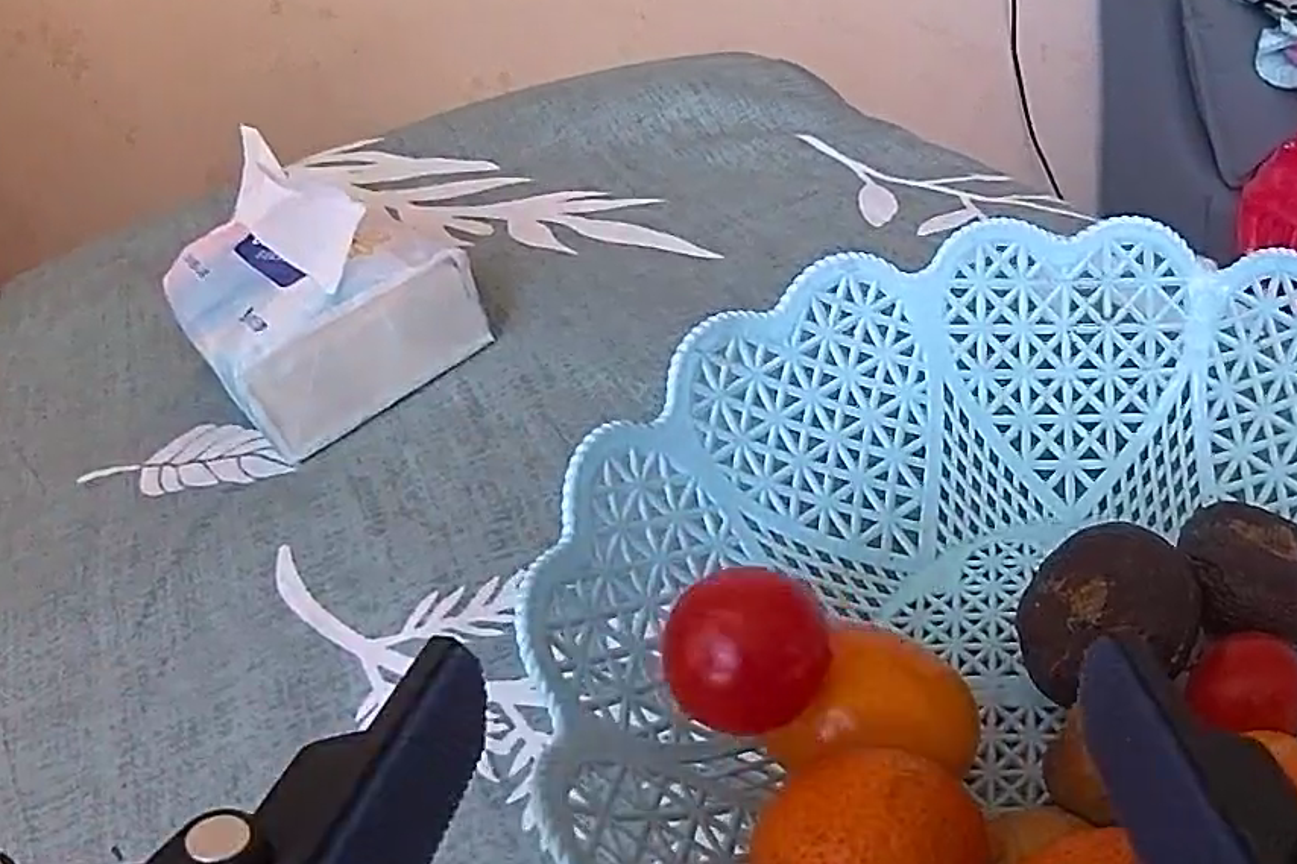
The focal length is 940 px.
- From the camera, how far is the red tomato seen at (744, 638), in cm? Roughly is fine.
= 15
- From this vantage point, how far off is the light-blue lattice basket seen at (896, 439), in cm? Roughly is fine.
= 24
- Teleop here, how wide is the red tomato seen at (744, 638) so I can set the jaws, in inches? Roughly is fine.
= 1
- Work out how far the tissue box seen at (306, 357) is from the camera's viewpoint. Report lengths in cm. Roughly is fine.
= 28
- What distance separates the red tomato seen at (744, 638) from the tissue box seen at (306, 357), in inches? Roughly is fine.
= 8
